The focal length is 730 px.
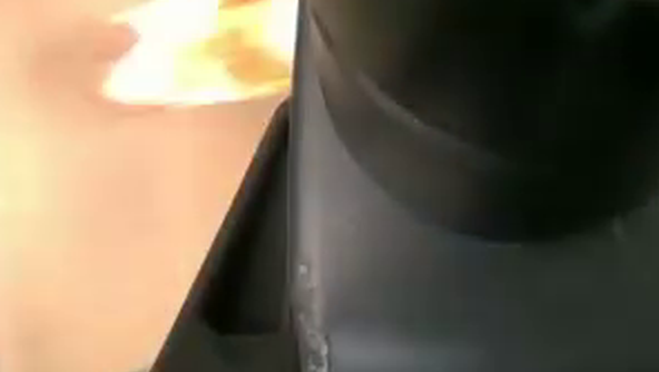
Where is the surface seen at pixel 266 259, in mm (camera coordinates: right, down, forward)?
(-8, 9, 95)

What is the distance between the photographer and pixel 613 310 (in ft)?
0.211

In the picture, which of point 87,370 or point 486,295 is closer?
point 486,295

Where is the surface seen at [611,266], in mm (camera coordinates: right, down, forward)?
(26, 7, 65)

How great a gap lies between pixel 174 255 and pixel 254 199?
44.6cm

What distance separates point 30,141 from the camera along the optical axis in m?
0.457

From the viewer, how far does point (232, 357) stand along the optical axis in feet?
0.275

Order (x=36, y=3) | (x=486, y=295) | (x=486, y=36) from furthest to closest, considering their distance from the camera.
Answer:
(x=36, y=3) > (x=486, y=295) > (x=486, y=36)

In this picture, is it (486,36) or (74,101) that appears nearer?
(486,36)

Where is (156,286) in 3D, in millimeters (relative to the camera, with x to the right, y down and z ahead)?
(-120, 69, 524)

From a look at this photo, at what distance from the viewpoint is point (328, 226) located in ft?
0.222

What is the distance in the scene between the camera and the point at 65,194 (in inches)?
18.67

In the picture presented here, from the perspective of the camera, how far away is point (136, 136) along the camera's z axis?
50.9cm

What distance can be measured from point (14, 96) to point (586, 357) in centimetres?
44.5

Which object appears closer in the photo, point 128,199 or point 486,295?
point 486,295

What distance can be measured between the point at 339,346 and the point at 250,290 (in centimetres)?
2.8

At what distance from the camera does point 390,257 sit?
0.218 feet

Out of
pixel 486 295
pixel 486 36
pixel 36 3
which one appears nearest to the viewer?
pixel 486 36

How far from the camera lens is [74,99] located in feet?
1.562

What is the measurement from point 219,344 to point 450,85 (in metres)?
0.050

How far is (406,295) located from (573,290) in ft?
0.049

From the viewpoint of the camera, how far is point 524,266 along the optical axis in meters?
0.066

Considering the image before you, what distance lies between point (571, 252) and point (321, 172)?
0.024 metres
